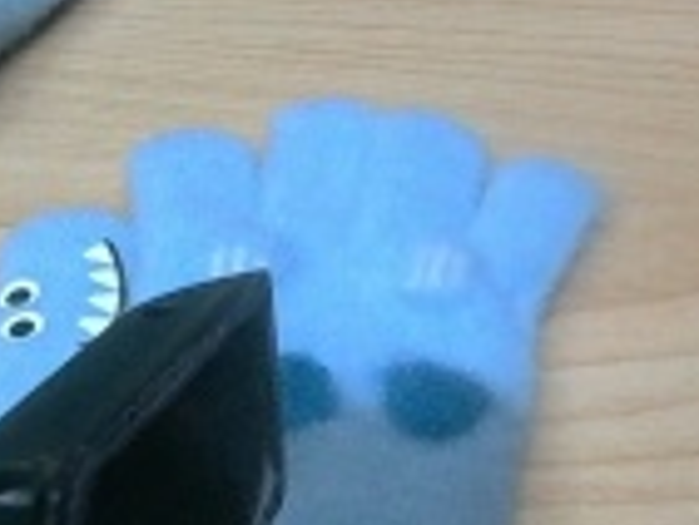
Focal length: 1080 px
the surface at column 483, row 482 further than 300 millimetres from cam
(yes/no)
No.
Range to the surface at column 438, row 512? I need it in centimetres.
From the lens, the surface at column 438, row 512 is about 12.6 centimetres away.
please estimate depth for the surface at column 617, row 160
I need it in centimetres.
From the lens, the surface at column 617, row 160 is about 19.1 centimetres away.
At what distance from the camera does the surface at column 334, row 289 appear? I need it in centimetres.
The surface at column 334, row 289 sits 15.9 centimetres from the camera.
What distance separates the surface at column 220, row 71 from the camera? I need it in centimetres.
From where the picture was taken, the surface at column 220, row 71 is about 21.8 centimetres away.
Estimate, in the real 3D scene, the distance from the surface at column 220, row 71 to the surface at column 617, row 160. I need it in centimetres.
Measured in 3D, the distance from the surface at column 220, row 71 to the surface at column 617, row 160 is 7.9 centimetres.
